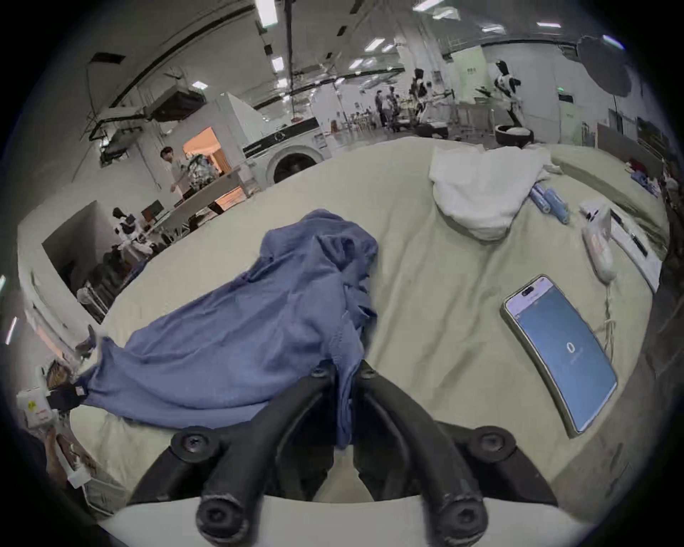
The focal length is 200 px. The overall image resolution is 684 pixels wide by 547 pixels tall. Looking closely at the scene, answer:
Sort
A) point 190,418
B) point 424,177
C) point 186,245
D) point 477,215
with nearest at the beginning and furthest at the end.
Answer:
point 190,418 < point 477,215 < point 424,177 < point 186,245

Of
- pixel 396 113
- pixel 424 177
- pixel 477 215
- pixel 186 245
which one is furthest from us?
pixel 396 113

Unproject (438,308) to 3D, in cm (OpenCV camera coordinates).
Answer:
(9.2, 3.4, 17.8)

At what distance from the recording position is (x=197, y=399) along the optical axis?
0.431ft

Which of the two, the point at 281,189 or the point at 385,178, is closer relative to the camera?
the point at 385,178

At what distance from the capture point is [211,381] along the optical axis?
146mm

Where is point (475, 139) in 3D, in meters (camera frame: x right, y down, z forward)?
(2.521, -2.533, 2.710)

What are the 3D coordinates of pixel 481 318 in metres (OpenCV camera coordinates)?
(0.126, 0.041, 0.153)

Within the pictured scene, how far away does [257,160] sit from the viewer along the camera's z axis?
1210 millimetres

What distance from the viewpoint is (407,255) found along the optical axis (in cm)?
24.2

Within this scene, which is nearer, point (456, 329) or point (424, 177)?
point (456, 329)

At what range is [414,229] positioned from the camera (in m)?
0.273

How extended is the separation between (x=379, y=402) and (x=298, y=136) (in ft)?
5.003

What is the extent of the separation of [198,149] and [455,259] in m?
7.107

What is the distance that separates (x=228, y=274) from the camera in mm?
358

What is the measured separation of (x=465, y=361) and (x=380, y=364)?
0.237ft

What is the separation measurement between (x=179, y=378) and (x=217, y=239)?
0.510m

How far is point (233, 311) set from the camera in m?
0.244

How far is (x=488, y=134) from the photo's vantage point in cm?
287.4

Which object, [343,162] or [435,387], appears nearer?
[435,387]

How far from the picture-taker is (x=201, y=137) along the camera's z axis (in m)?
4.125

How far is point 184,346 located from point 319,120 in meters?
1.524

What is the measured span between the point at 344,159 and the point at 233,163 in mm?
5997
